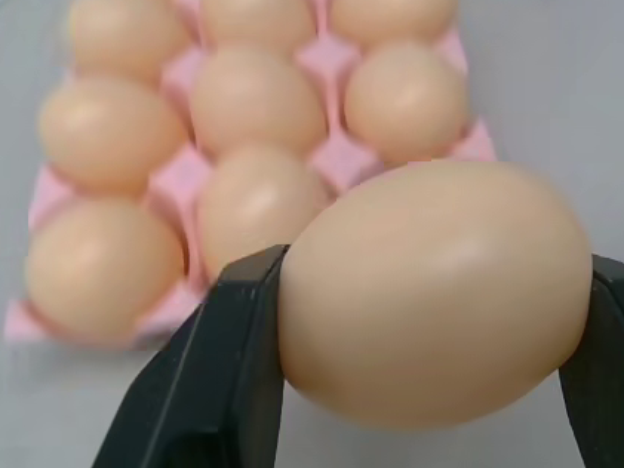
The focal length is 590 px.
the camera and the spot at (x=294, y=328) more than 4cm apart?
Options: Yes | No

Yes

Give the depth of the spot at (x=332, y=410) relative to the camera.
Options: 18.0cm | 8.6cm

8.6cm

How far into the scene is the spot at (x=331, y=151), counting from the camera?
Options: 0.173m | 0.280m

0.173m

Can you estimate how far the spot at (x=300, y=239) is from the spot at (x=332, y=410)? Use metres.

0.026m

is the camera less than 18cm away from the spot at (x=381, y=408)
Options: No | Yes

Yes

